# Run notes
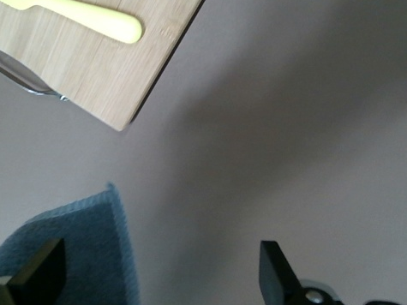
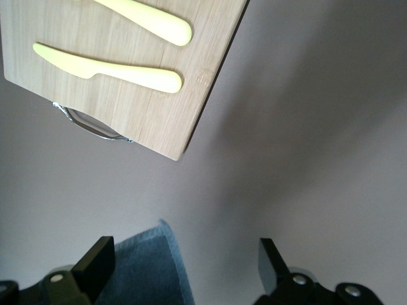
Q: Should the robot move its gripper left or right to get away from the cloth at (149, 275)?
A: Right.
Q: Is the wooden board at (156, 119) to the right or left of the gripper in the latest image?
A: Left.
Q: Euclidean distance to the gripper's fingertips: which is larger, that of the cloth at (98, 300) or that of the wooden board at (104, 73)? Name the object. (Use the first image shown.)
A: The wooden board.
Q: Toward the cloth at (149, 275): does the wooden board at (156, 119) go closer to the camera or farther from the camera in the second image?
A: Closer.
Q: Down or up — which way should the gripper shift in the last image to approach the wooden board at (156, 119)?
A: Up.
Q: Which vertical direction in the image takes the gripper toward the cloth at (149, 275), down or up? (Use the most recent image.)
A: Down.
